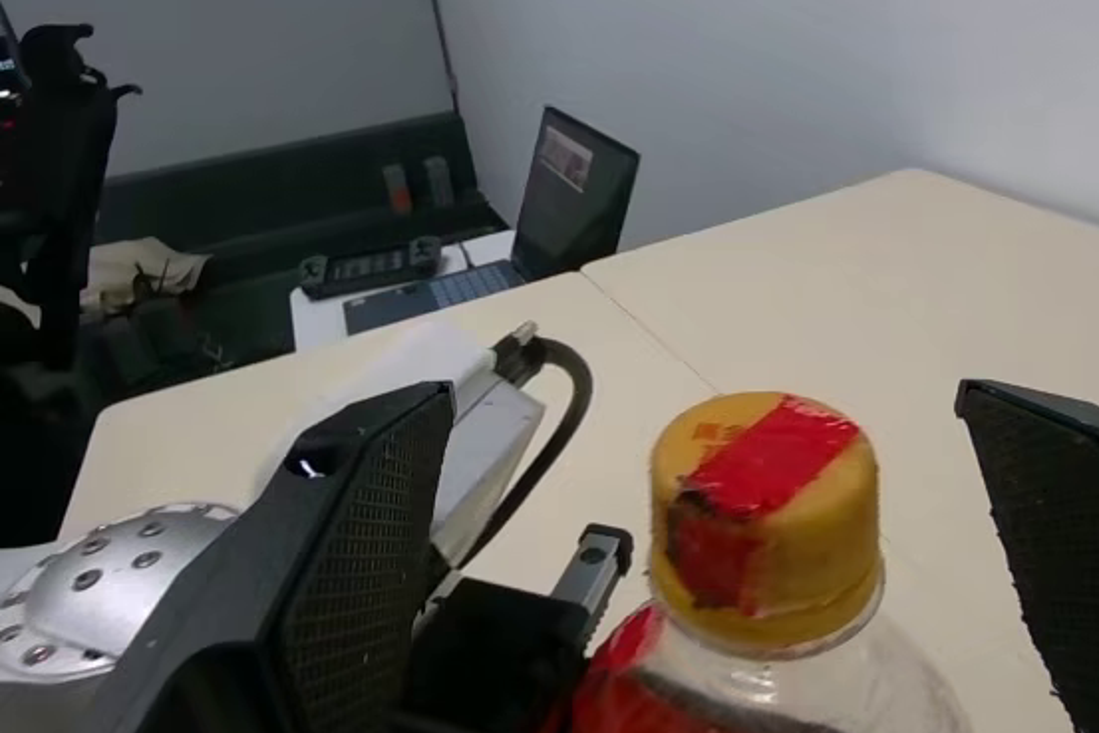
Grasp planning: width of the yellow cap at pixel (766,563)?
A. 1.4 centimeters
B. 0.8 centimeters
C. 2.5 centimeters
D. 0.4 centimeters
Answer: C
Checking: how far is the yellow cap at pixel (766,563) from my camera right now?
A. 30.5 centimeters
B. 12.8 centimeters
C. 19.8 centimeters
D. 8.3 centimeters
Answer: D
